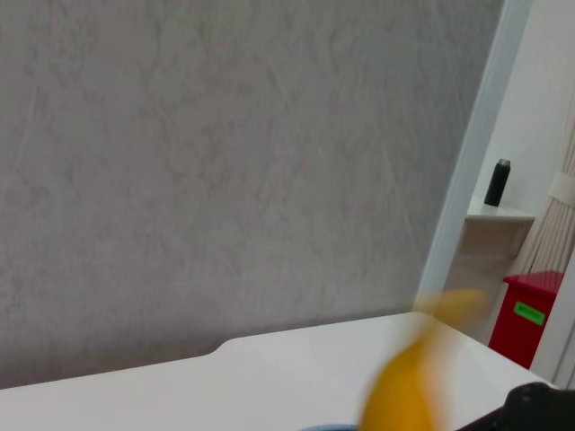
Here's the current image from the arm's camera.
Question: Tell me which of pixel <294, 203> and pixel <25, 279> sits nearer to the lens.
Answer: pixel <25, 279>

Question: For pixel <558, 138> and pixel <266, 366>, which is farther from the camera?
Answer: pixel <558, 138>

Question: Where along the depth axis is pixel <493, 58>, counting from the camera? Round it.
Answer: 76 cm

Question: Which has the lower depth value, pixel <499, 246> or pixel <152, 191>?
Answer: pixel <152, 191>

